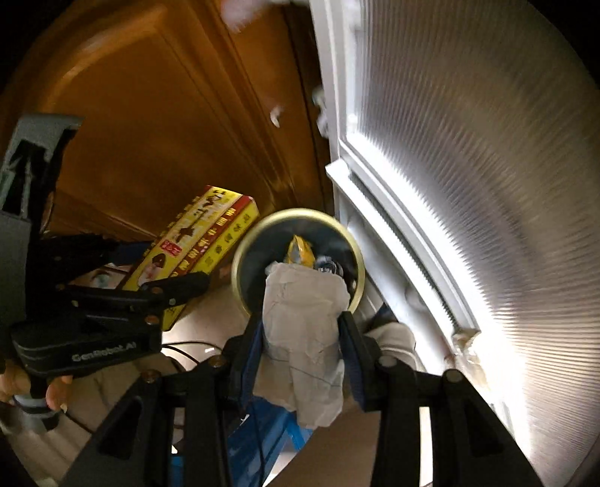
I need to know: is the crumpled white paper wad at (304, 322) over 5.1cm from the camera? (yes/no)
yes

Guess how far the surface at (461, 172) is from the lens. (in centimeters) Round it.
11

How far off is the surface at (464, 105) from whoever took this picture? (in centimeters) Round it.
7

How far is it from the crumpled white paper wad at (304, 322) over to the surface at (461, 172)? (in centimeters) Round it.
13

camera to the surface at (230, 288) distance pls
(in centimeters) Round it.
67

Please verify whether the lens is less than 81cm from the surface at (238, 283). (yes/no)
yes

